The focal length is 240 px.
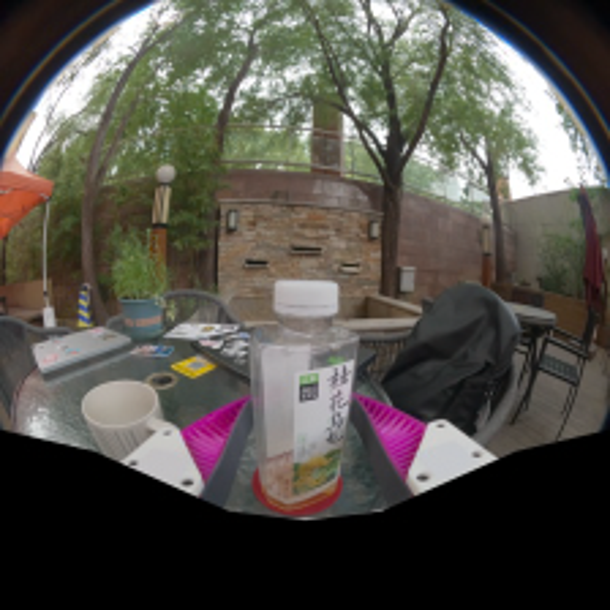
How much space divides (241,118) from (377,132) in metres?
2.24

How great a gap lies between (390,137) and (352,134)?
2.190 ft

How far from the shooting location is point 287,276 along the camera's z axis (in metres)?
3.44

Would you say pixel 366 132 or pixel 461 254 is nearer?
pixel 366 132

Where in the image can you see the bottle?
[303, 398]

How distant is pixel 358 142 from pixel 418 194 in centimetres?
139.2

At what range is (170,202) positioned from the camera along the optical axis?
230.0cm

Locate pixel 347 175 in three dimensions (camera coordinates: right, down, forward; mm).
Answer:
(657, -2068, 3414)

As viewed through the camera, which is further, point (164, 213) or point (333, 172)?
point (333, 172)

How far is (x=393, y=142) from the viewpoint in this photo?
3.06m

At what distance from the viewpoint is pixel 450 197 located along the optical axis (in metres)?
3.75

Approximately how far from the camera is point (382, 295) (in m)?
3.84

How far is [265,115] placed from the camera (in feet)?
9.40

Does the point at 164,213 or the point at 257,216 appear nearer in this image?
the point at 164,213

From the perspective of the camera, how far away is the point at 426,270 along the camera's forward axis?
12.723 ft

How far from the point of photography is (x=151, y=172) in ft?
7.38

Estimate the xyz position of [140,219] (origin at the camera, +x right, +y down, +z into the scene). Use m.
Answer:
(-2.169, -1.102, 2.384)

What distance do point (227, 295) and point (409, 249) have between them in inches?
119.39
